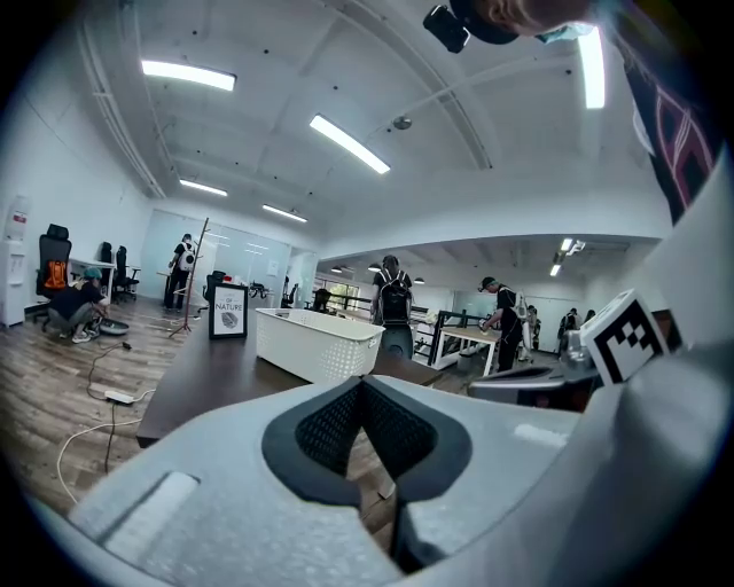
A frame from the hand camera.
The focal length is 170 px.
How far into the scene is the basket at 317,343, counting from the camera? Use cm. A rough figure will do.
I'd estimate 39 cm.
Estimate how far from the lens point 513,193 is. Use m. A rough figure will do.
I'd estimate 1.93 m.
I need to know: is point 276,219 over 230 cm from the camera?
yes
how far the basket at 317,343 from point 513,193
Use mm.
That's roughly 3243 mm.
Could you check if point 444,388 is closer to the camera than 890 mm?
no
